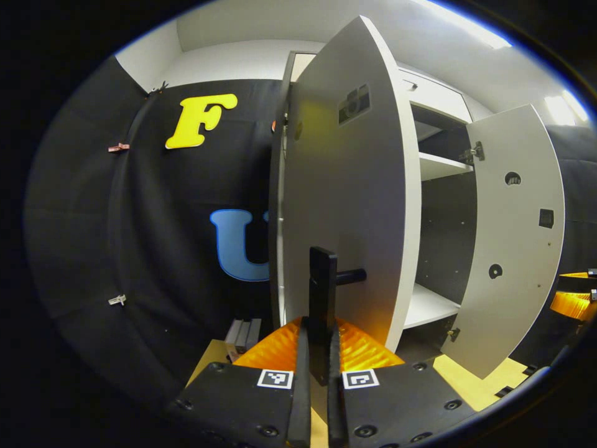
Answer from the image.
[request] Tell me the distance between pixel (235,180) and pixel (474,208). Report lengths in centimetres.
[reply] 75.7
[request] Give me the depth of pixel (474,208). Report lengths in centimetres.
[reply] 37.1
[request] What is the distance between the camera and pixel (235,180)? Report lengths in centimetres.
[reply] 68.0
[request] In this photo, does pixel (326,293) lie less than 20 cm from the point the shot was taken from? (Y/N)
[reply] Y
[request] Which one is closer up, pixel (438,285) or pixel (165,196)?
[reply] pixel (438,285)
